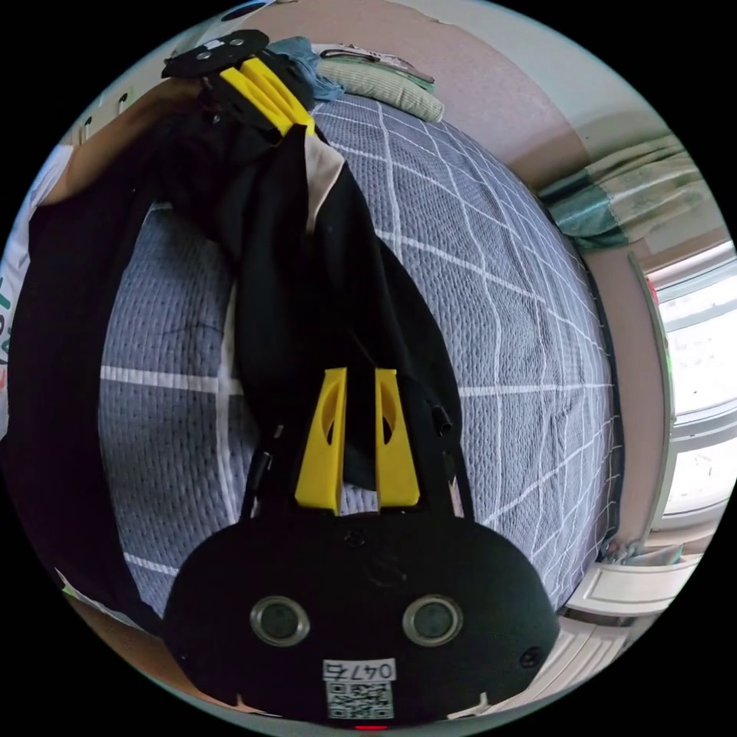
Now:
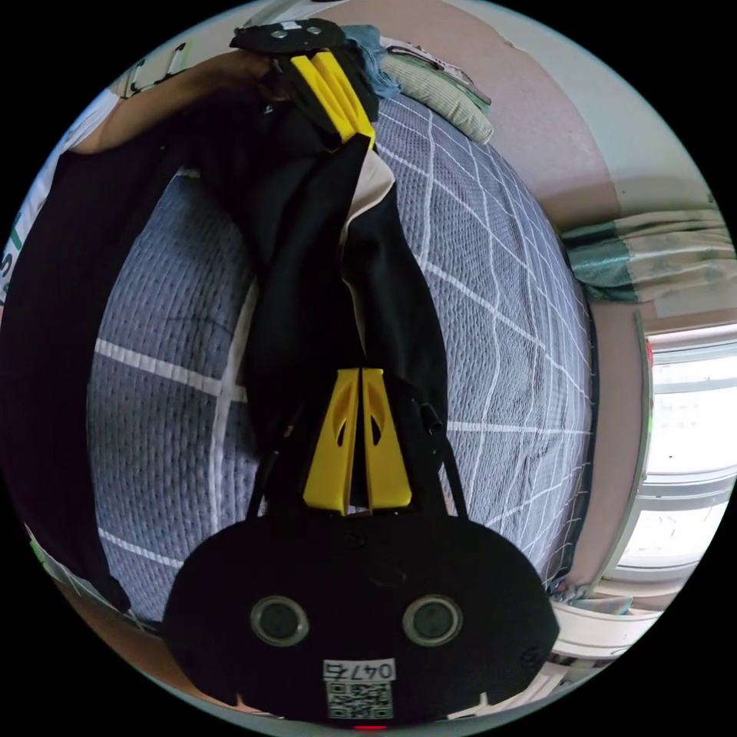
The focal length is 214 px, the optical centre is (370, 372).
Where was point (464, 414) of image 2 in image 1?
[473, 379]
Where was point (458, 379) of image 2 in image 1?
[459, 343]
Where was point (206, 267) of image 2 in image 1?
[191, 281]
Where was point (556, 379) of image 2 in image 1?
[565, 333]
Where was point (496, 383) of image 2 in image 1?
[501, 343]
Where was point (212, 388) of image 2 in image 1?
[210, 387]
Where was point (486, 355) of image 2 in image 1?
[483, 316]
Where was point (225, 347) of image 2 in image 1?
[217, 345]
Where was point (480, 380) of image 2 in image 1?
[483, 341]
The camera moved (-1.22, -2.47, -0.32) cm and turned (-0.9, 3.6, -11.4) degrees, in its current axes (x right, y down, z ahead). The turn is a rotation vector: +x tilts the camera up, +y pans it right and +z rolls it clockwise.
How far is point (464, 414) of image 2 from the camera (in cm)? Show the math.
Match in image 1: (473, 379)
Lens distortion: too large to triangulate
Estimated depth ≈ 23.9 cm
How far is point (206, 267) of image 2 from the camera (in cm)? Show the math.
Match in image 1: (191, 281)
Lens distortion: too large to triangulate
Estimated depth ≈ 11.8 cm
